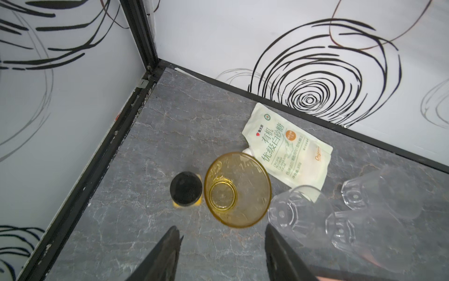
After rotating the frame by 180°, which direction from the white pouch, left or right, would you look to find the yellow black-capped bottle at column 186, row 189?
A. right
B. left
A
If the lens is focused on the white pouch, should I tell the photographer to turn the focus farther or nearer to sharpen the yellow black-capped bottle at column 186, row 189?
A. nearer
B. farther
A
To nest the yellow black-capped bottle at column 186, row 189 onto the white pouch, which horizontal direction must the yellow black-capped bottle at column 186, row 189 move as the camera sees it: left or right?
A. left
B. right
B
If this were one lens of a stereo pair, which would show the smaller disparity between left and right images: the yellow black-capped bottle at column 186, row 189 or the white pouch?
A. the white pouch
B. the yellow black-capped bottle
A
